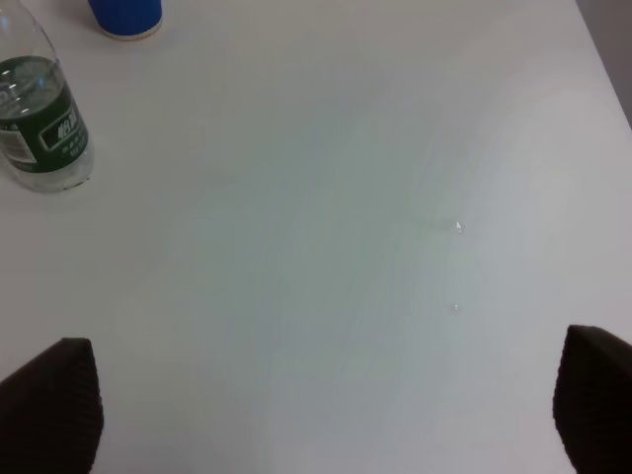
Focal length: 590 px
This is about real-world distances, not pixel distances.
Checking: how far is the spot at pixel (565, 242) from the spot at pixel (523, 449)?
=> about 15.7 centimetres
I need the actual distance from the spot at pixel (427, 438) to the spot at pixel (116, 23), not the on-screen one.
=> about 41.9 centimetres
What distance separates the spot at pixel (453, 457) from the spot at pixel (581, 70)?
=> about 37.4 centimetres
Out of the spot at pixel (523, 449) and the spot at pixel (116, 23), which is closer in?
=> the spot at pixel (523, 449)
